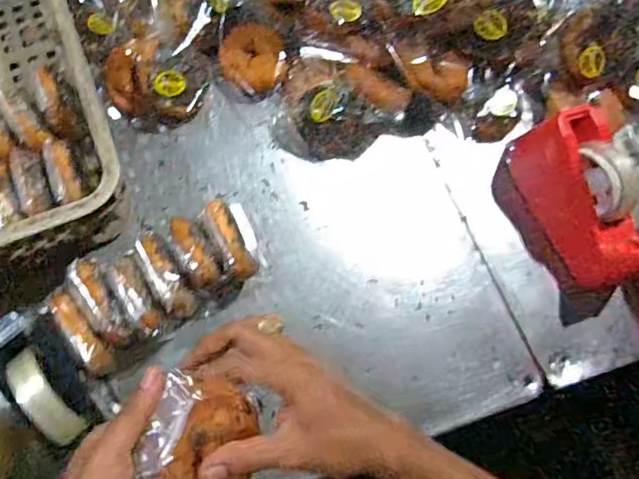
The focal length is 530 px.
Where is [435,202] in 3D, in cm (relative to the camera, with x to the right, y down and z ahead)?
(14.8, -5.4, 75.5)

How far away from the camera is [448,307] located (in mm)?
698

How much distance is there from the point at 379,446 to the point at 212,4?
21.58 inches

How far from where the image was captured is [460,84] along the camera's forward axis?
0.71 metres

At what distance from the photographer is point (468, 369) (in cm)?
68.7

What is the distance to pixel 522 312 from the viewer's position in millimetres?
723

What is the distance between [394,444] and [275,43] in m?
0.51

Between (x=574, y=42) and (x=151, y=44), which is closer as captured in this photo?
(x=151, y=44)

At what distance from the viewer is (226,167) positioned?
680mm

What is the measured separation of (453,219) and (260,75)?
31.9 centimetres

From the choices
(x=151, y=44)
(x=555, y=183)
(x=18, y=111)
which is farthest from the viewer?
(x=555, y=183)

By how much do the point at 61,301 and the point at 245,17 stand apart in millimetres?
430

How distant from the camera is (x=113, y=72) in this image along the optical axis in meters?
0.65

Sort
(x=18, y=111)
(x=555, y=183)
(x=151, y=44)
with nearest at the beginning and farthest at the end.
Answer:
(x=18, y=111) < (x=151, y=44) < (x=555, y=183)

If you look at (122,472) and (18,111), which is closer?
(122,472)

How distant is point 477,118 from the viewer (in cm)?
72.5

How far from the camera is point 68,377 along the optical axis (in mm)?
519

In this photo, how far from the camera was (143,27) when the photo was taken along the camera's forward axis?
0.65 m

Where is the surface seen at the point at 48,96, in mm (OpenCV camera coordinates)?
(-316, -166, 555)

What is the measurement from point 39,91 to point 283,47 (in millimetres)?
323

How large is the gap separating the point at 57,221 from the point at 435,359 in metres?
0.46

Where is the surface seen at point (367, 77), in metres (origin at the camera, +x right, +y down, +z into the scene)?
(0.056, -0.204, 0.661)

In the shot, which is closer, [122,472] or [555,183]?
[122,472]
